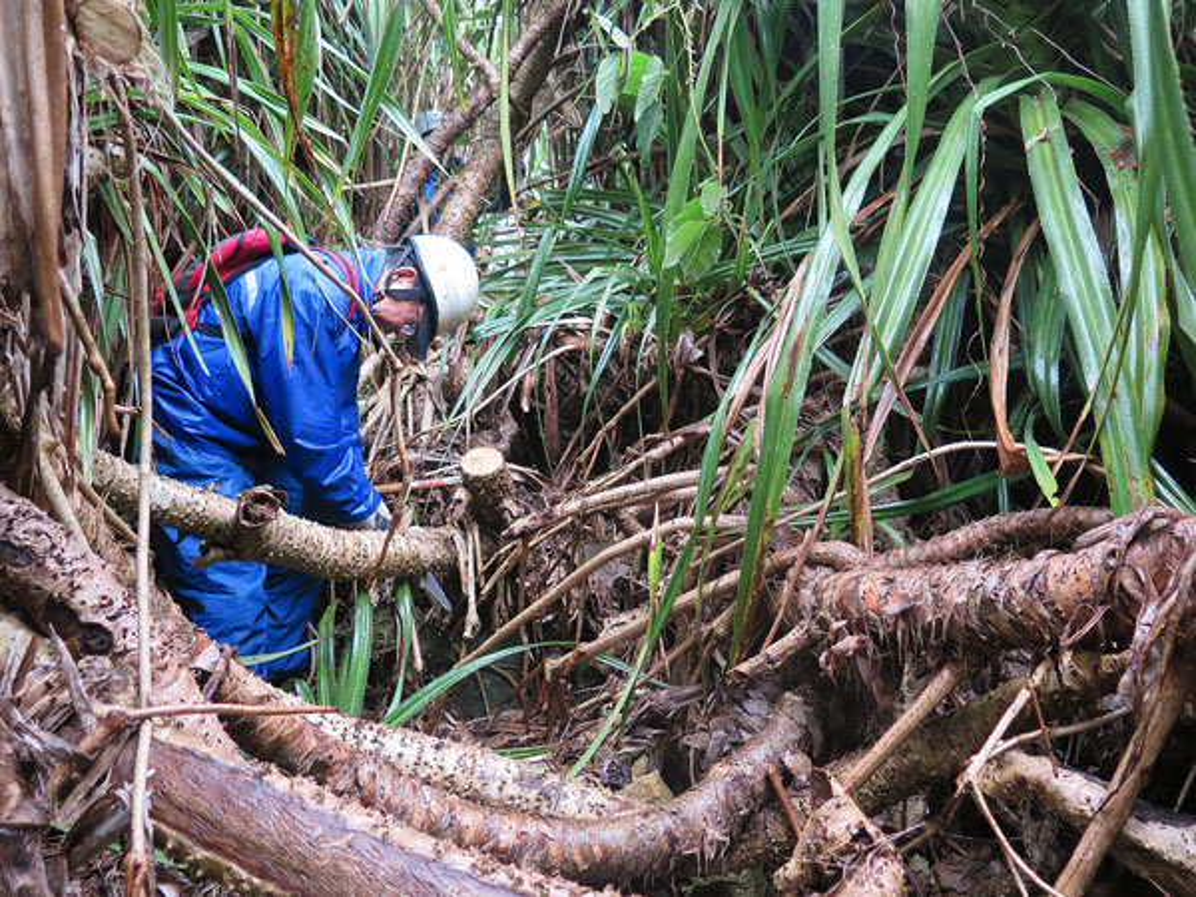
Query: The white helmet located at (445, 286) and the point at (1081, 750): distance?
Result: 1.73 meters
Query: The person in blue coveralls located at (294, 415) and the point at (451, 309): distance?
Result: 0.45 meters
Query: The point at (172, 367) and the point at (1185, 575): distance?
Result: 2.08 meters
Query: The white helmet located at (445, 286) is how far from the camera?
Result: 2.88 meters
